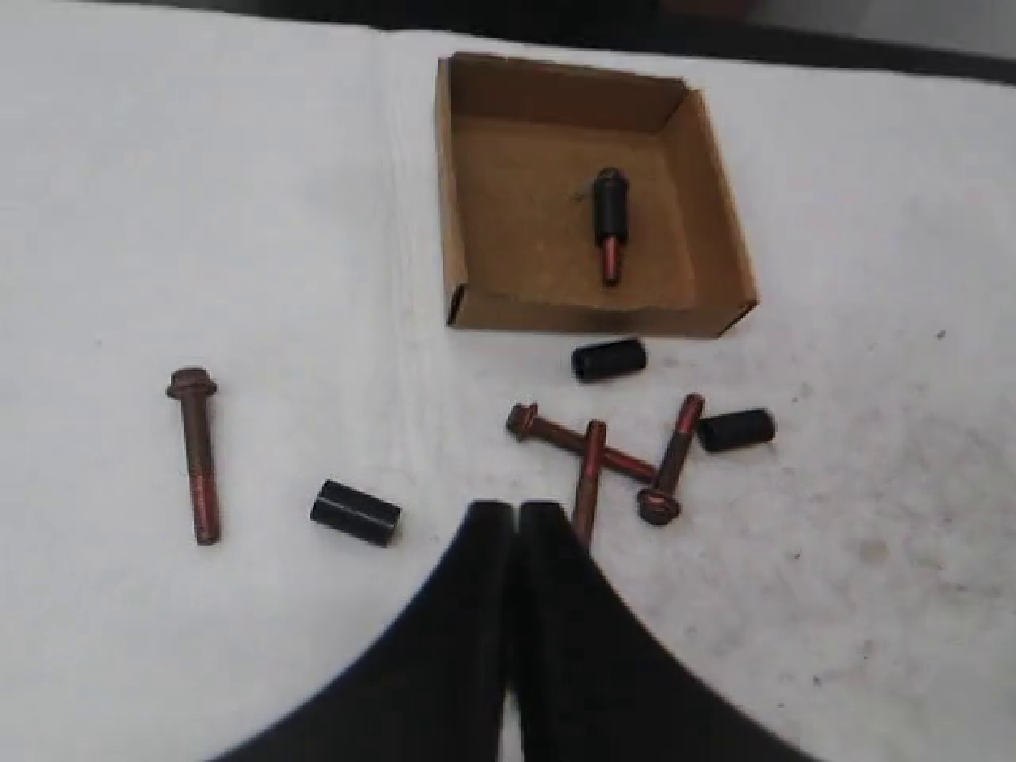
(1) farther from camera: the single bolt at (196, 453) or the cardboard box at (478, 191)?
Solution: cardboard box
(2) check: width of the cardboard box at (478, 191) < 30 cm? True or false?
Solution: true
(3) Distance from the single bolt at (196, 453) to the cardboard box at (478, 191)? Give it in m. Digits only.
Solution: 0.202
